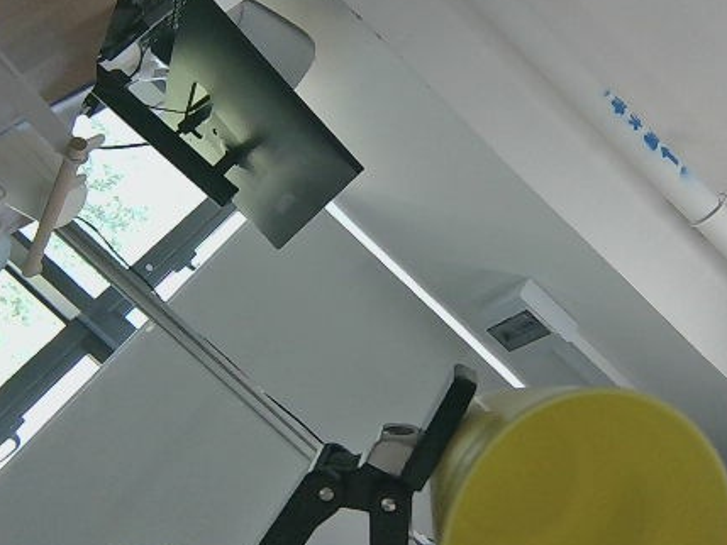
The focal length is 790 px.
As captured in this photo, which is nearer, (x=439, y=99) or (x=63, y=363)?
(x=439, y=99)

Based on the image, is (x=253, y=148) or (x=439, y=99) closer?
(x=253, y=148)

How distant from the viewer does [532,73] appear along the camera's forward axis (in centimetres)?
254.1

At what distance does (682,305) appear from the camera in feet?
8.190

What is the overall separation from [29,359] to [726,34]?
96.98 inches

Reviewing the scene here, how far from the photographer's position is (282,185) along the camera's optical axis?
3.895 ft

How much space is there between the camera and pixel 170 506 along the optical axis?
96.86 inches

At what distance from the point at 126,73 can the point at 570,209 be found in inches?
57.87

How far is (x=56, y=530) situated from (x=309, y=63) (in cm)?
155.1

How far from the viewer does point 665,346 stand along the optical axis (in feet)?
8.325

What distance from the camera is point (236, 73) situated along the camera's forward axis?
3.421ft

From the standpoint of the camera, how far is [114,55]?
1.233 metres

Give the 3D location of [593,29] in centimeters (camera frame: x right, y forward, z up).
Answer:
(80.1, 270.4, 84.6)

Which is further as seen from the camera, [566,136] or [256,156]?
[566,136]

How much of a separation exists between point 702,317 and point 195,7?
6.733ft

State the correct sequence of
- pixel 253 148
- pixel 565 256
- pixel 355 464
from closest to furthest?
pixel 355 464
pixel 253 148
pixel 565 256

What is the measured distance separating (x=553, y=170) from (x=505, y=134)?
0.190 metres

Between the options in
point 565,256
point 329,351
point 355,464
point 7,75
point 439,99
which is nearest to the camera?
point 355,464

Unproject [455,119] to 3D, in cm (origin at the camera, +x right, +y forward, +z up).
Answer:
(27.9, 238.3, 46.8)

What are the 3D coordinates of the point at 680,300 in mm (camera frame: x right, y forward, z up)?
(1002, 2501, -88)

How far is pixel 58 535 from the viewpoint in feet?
7.581

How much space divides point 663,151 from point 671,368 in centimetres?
70.6

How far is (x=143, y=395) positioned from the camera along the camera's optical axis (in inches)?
99.35
